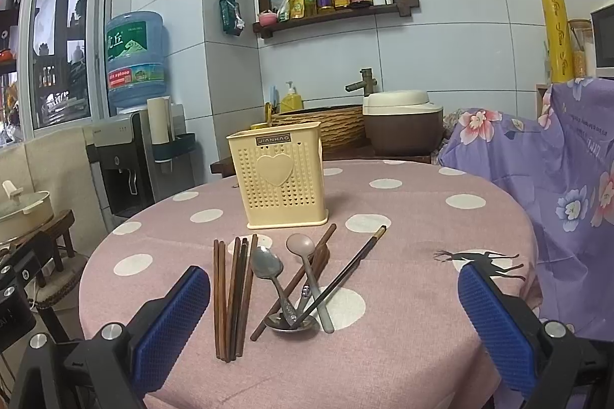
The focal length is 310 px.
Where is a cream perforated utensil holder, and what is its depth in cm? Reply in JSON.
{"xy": [278, 161], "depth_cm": 45.3}
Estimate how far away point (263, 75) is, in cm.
144.1
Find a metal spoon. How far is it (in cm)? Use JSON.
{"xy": [300, 245], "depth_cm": 36.9}
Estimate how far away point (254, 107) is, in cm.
140.0
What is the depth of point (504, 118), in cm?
77.0
